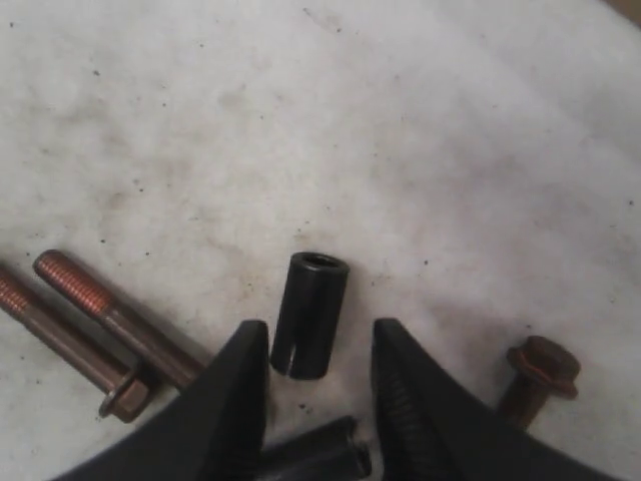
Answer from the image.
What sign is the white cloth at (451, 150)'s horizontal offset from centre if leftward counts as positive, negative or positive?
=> negative
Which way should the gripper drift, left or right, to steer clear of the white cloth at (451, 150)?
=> left
